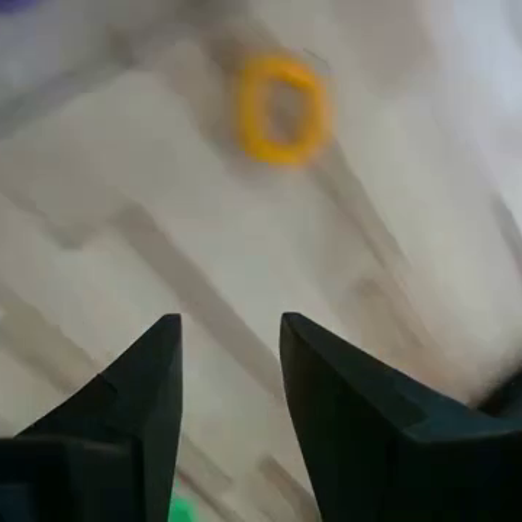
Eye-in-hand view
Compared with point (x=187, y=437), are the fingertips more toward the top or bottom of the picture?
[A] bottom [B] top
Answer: [B] top
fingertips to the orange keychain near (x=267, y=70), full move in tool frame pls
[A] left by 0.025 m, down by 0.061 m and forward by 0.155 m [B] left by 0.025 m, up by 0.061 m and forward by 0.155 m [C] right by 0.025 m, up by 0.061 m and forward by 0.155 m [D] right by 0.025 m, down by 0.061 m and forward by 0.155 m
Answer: [C] right by 0.025 m, up by 0.061 m and forward by 0.155 m
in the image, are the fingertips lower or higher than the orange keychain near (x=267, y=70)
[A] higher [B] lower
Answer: [B] lower
